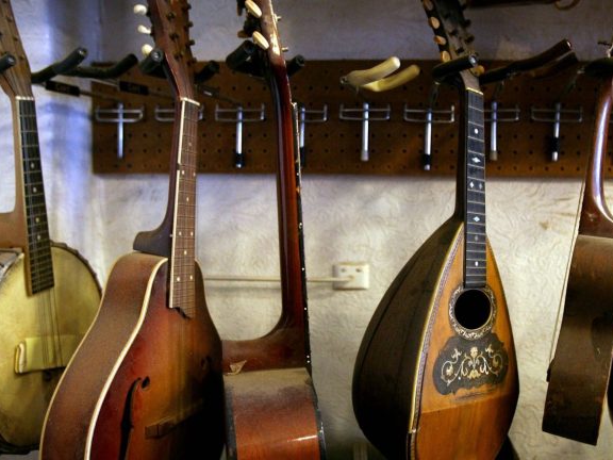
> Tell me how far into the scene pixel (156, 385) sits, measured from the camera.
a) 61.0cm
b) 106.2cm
a)
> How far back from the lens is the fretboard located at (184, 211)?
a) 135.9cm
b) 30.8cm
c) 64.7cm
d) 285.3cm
c)
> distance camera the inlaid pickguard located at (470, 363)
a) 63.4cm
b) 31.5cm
a)
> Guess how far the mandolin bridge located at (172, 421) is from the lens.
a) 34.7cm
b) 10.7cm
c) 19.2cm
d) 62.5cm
d)
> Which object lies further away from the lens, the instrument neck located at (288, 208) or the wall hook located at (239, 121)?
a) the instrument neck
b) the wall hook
b)
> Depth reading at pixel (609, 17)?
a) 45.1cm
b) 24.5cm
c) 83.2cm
c)
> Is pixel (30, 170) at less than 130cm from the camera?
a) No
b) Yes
b)
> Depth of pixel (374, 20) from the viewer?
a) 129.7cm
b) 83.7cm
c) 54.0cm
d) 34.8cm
b)
